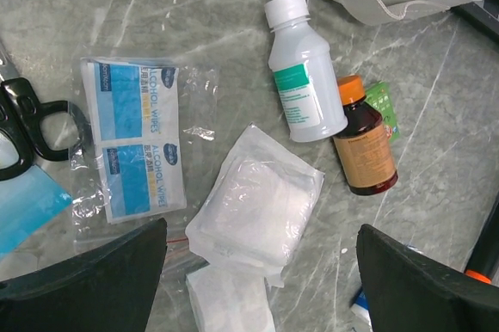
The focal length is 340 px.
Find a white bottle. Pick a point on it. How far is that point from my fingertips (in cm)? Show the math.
Where the fingertips would meet: pixel (260, 228), depth ~ 14.9 cm
White bottle: pixel (301, 65), depth ~ 23.0 cm
Ahead = object depth - fingertip depth = 23.0 - 14.9 = 8.1 cm
Right of the fingertips ~ 2.5 cm
Down from the fingertips ~ -10.2 cm
Distance = sqrt(ahead**2 + right**2 + down**2) = sqrt(8.1**2 + 2.5**2 + (-10.2)**2) = 13.3 cm
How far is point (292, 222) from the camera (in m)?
0.270
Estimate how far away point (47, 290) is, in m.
0.074
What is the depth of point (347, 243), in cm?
34.1
